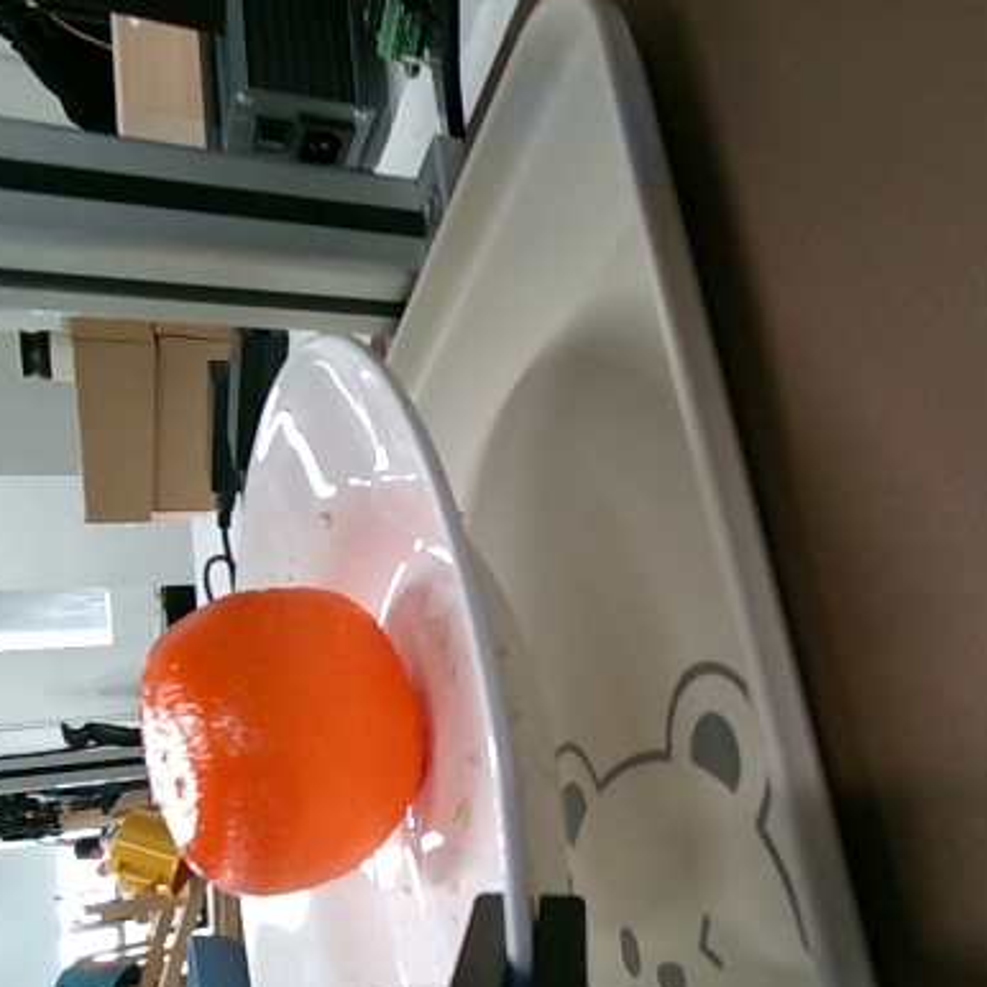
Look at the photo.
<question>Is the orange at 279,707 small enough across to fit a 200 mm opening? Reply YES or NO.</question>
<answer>YES</answer>
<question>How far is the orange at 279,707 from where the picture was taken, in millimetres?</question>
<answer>219 mm</answer>
